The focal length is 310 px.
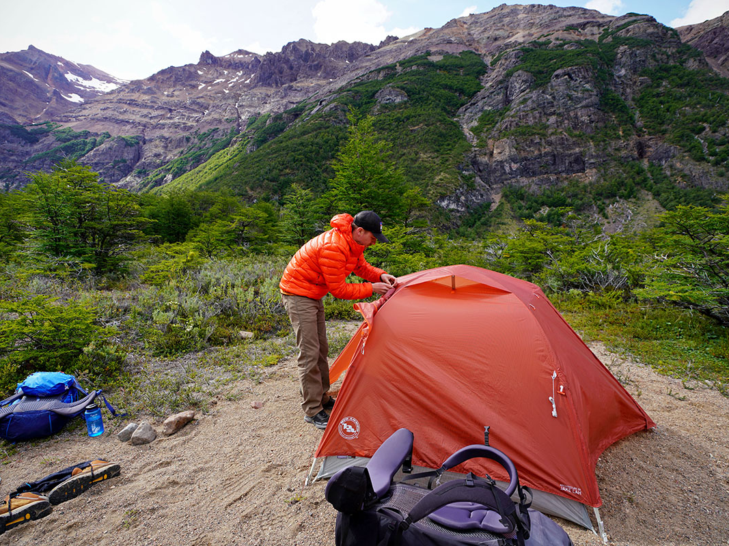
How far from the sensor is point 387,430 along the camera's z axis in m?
3.01

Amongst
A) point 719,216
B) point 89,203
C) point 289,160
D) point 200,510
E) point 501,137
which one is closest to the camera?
point 200,510

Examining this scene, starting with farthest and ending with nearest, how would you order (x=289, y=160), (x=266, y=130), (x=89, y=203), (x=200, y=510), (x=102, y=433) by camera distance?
1. (x=266, y=130)
2. (x=289, y=160)
3. (x=89, y=203)
4. (x=102, y=433)
5. (x=200, y=510)

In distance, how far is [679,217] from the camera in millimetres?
6302

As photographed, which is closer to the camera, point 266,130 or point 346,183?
point 346,183

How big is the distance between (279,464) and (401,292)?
220 cm

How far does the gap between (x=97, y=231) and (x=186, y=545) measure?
35.1ft

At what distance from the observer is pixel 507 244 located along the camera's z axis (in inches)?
498

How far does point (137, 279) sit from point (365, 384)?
31.7ft

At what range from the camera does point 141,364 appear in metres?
5.19

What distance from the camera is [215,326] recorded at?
21.1ft

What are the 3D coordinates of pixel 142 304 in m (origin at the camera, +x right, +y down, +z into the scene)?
(-4.82, 0.67, 6.78)

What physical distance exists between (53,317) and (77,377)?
95 centimetres

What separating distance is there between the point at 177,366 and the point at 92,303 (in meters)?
2.88

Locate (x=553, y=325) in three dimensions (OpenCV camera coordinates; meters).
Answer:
(2.04, 0.57, 3.38)

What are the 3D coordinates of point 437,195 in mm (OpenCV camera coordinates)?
(11657, -12395, 49877)

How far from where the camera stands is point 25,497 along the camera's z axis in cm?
257

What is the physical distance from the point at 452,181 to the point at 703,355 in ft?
168

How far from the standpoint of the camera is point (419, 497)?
1.79 metres

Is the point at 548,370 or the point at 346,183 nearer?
the point at 548,370

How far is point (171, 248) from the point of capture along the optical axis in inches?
460

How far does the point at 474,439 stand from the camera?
280cm

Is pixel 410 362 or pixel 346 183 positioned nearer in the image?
pixel 410 362
